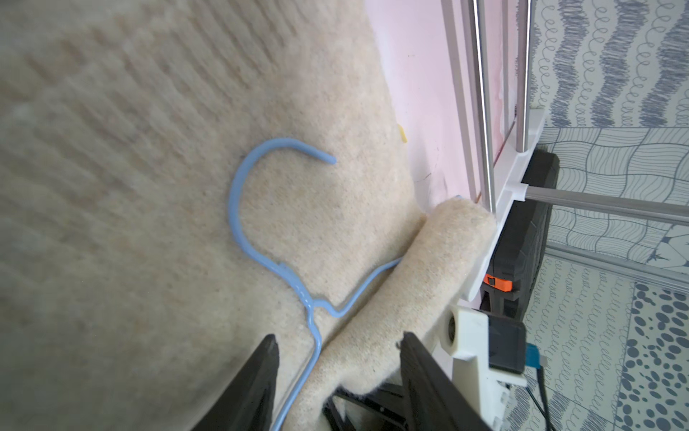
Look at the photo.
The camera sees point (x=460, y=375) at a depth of 16.6 centimetres.
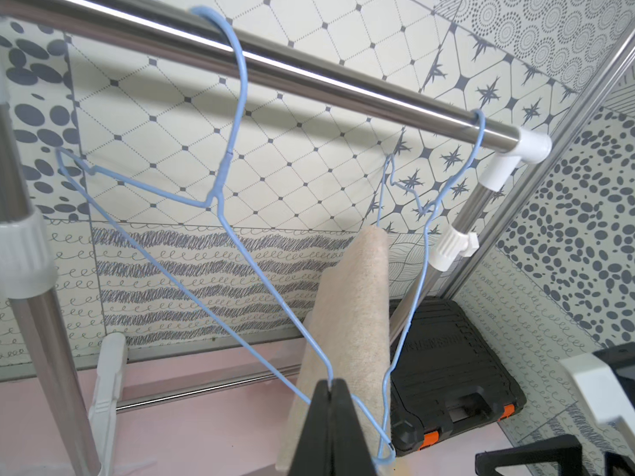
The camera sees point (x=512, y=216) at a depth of 67.7 centimetres.
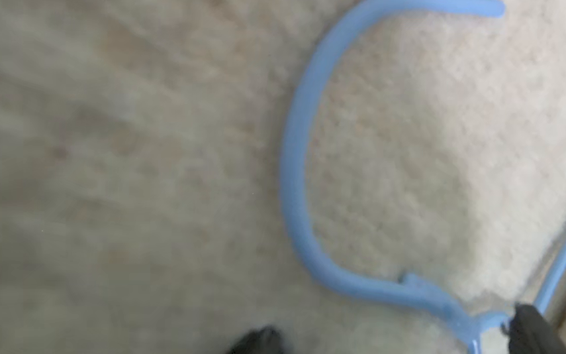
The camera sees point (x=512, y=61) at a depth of 8.5 centimetres.
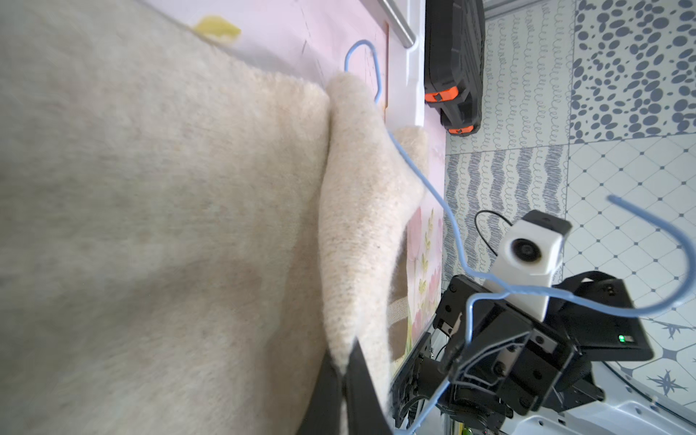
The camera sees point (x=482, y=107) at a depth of 66.3 centimetres.
